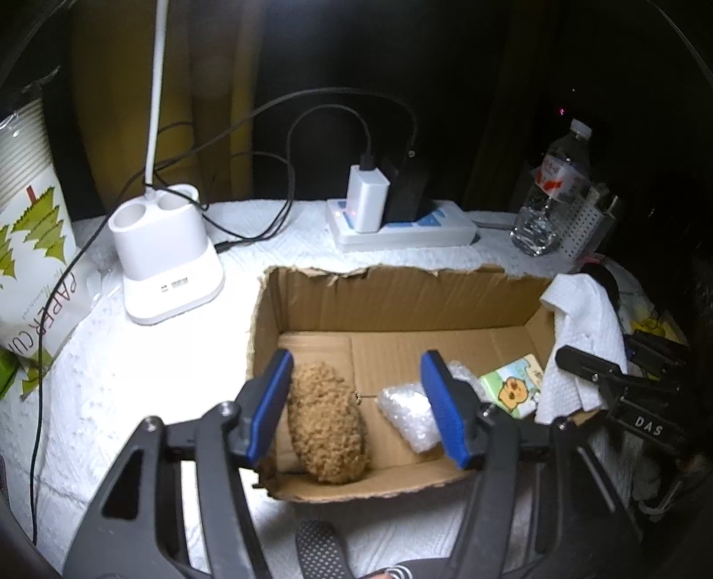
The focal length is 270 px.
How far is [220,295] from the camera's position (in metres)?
0.226

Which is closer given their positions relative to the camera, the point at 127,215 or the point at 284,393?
the point at 284,393

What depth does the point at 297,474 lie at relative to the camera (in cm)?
13.7

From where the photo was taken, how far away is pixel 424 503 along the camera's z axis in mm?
137

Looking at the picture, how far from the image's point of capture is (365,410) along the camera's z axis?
0.584 feet

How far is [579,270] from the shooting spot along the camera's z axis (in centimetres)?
33.9

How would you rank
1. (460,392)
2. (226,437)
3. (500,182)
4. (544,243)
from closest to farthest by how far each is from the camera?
(226,437) < (460,392) < (544,243) < (500,182)

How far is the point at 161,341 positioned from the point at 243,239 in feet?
0.452

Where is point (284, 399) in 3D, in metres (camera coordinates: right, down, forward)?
(-0.029, 0.046, 0.104)

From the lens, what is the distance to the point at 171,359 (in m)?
0.174

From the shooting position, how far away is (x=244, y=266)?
254 millimetres

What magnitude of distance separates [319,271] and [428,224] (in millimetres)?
194

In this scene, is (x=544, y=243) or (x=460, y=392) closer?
(x=460, y=392)

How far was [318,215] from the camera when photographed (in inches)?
13.01

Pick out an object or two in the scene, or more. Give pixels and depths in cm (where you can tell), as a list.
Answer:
- paper-cup sleeve (31, 250)
- bubble-wrap wad (412, 410): 15.4 cm
- small green cartoon packet (515, 388): 17.5 cm
- brown fuzzy plush (328, 428): 10.6 cm
- open cardboard box (401, 294): 19.7 cm

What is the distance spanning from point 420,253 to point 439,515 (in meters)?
0.267

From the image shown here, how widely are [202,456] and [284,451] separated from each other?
110 mm

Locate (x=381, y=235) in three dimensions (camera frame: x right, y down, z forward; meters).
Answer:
(0.029, -0.056, 0.290)
